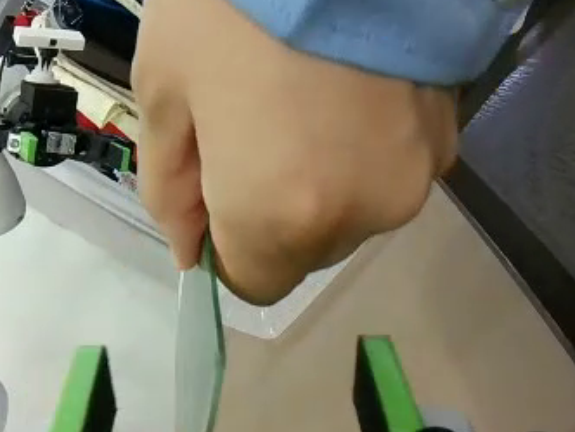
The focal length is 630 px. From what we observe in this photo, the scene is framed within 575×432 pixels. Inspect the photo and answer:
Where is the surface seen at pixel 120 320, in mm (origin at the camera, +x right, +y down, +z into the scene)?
(-523, 332, 1907)

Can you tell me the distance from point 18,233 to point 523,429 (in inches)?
67.49

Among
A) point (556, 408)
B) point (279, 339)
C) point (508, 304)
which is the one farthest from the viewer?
point (279, 339)

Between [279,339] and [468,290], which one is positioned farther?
[279,339]

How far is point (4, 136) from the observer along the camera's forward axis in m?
0.55

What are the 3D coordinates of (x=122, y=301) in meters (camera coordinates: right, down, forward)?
(-0.511, 0.268, 1.887)

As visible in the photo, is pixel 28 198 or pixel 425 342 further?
pixel 28 198

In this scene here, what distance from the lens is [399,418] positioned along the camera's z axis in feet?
0.38

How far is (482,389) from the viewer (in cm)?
36.9

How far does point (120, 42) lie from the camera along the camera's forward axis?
168.4 cm

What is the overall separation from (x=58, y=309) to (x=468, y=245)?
1.67m

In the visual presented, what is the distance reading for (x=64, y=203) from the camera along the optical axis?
1.87m

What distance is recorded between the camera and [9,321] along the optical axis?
1.85m

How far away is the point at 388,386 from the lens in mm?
128

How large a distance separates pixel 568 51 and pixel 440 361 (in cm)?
22.6

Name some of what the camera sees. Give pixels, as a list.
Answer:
- PCB [196, 394]

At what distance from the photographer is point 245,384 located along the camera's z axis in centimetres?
63.9

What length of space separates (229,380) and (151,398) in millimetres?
1479
